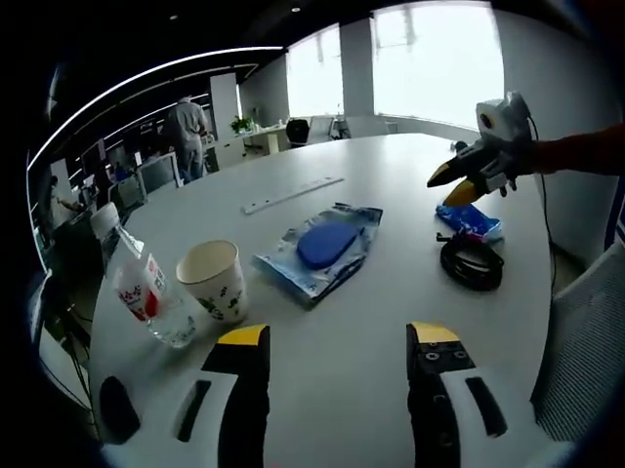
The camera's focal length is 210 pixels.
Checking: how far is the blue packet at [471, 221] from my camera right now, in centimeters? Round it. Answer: approximately 33 centimeters
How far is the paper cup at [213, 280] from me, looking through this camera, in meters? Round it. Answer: approximately 0.16 meters
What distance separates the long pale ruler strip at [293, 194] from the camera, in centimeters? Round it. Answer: approximately 50 centimeters
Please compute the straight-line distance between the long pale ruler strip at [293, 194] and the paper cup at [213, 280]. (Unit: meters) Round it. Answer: approximately 0.37 meters
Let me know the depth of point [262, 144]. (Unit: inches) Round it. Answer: approximately 164 inches
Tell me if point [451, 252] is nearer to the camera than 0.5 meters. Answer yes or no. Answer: yes
